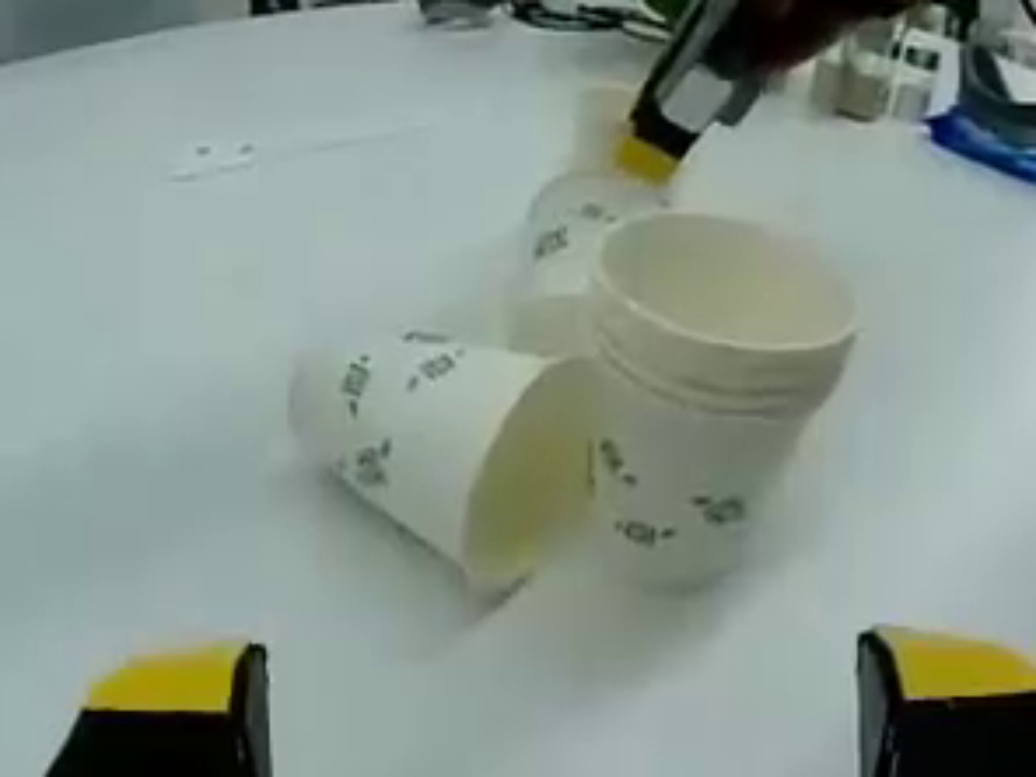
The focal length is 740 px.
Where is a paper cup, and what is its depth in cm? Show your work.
Location: (456, 435)
Opposite edges: (420, 535), (461, 344)
Span in the image = √((461 - 420)² + (535 - 344)²) = 195 px
Actual span ≈ 5.7 cm
Depth = focal length · actual span / span in the image = 740 · 5.7 / 195 = 21.6 cm
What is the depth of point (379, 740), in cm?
17.0
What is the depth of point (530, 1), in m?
1.14
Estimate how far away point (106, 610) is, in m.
0.19
